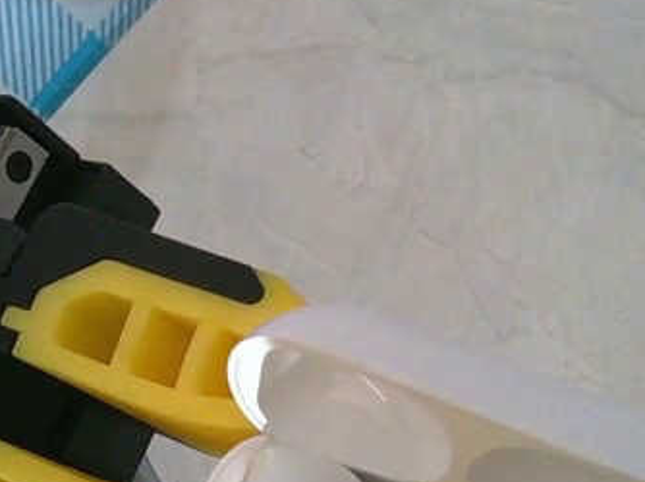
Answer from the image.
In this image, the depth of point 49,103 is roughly 716 mm.
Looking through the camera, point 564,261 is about 413 mm away.
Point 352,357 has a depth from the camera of 83 mm.
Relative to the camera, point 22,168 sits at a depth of 143 mm.
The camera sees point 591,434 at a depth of 75 mm.
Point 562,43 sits 466 mm from the camera.
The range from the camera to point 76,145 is 632 mm.
